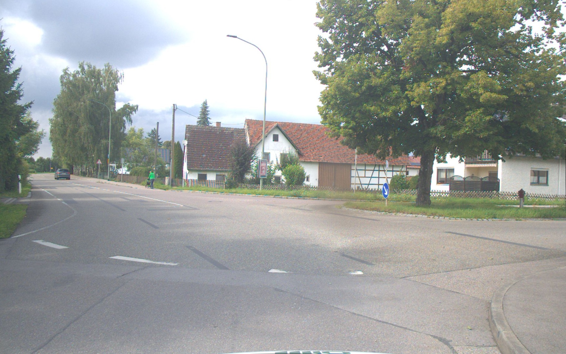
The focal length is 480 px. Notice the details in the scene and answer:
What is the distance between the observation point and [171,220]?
14.5 meters

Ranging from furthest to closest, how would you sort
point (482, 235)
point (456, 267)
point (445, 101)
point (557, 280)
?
point (445, 101)
point (482, 235)
point (456, 267)
point (557, 280)

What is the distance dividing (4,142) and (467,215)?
55.8 feet

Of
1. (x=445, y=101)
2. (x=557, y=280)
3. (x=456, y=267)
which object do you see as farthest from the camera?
(x=445, y=101)

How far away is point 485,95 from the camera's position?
16219 millimetres

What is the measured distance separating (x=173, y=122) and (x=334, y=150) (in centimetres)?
2072

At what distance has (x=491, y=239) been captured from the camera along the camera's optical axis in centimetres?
1133

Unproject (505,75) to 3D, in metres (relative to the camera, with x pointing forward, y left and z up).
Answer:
(19.51, -8.91, 3.85)

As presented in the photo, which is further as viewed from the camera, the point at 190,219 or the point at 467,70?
the point at 467,70

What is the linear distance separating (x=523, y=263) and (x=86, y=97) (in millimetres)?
78003

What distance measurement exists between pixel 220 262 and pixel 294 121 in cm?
5505

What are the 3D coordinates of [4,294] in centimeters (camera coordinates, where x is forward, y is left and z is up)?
(602, 358, -145)

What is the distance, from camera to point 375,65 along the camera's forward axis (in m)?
18.9

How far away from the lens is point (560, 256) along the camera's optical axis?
9.07 metres

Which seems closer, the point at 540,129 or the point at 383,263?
the point at 383,263

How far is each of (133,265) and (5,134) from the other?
1285 cm

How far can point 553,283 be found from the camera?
6161mm

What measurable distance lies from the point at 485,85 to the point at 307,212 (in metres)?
7.73

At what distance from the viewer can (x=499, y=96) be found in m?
18.4

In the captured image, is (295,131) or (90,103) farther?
(90,103)

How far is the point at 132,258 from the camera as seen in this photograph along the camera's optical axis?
8.50m

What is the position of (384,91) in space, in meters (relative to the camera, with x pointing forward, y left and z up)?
(18.90, -3.85, 3.14)

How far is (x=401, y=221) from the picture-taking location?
14866 millimetres
